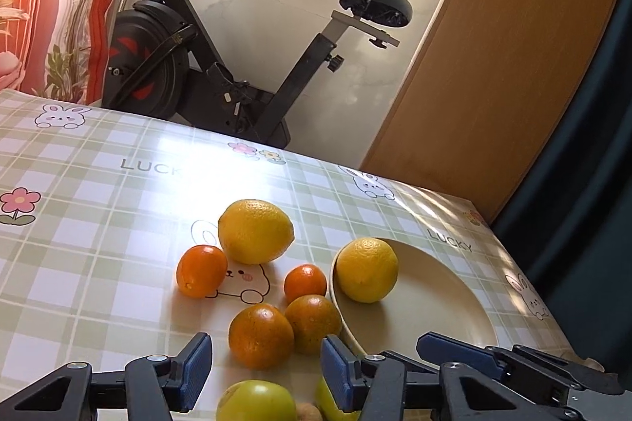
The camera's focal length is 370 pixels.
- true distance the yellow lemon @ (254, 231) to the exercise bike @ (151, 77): 41.1 inches
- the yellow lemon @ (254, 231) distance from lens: 11.1 inches
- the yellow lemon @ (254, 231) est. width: 2.4 inches
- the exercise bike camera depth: 42.2 inches
